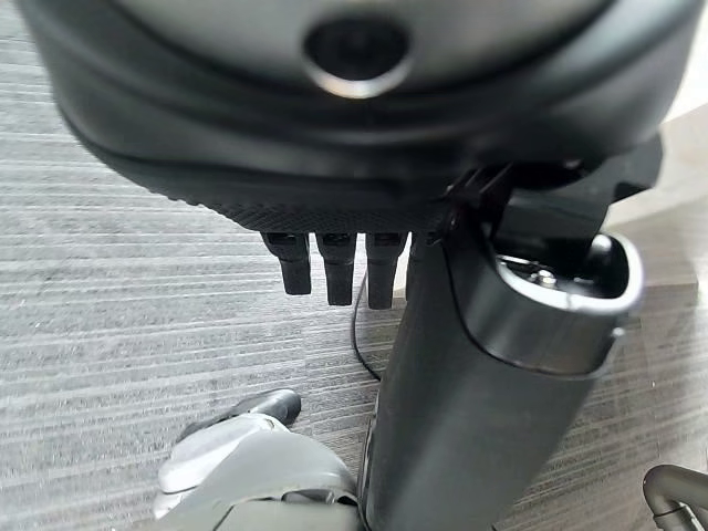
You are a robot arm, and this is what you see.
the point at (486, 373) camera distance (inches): 2.6
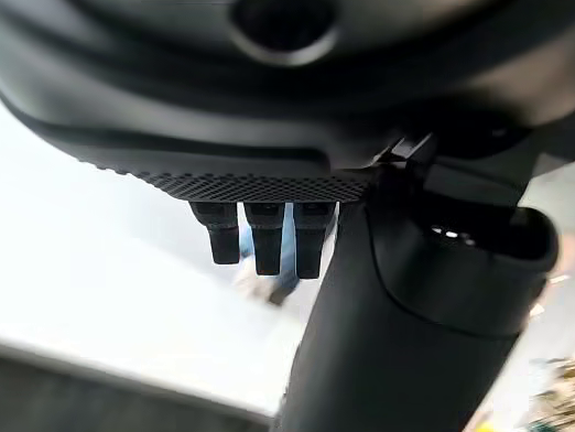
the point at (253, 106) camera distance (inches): 2.1
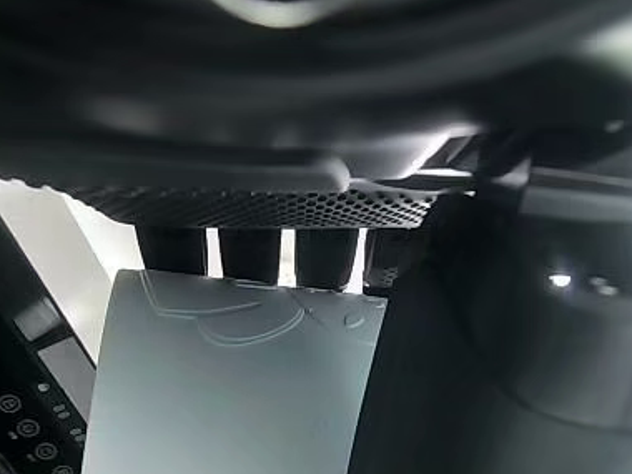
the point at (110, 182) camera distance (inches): 2.5
